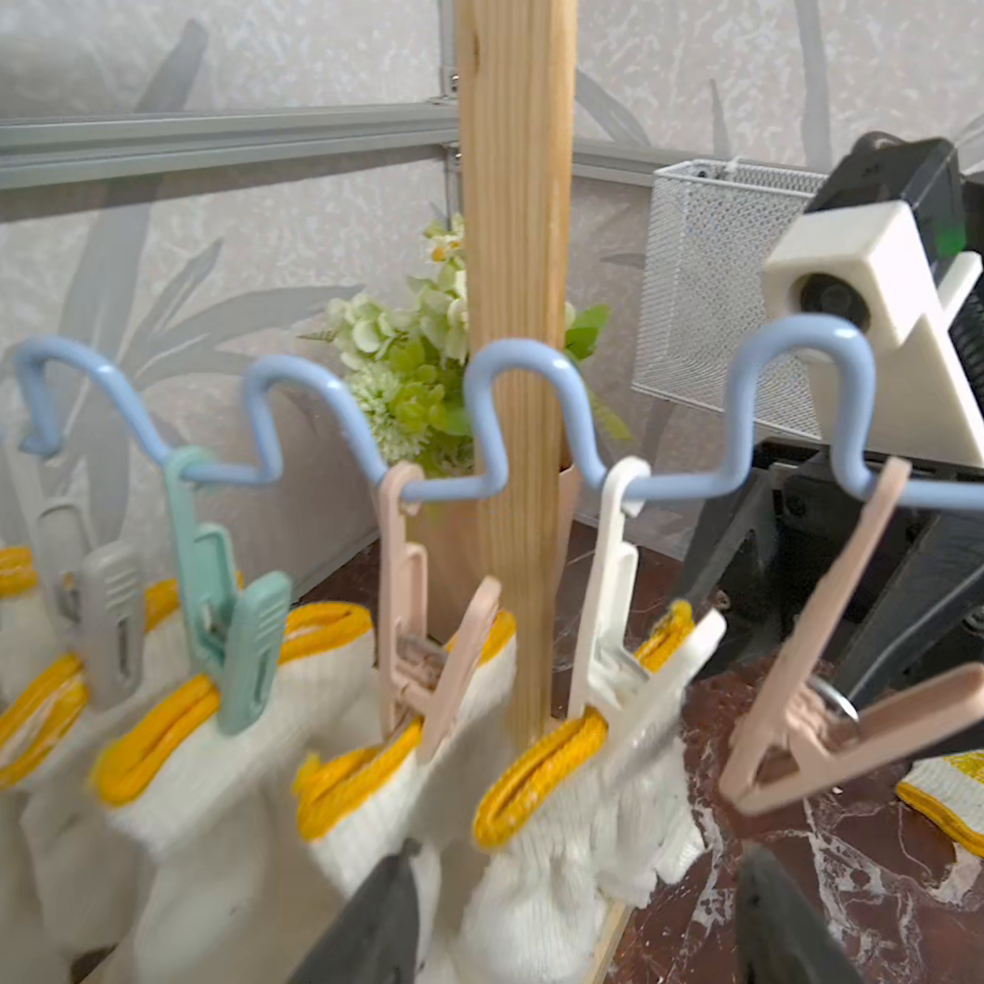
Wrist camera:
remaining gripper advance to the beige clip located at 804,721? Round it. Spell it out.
two inches
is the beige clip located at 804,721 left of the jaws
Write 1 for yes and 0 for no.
0
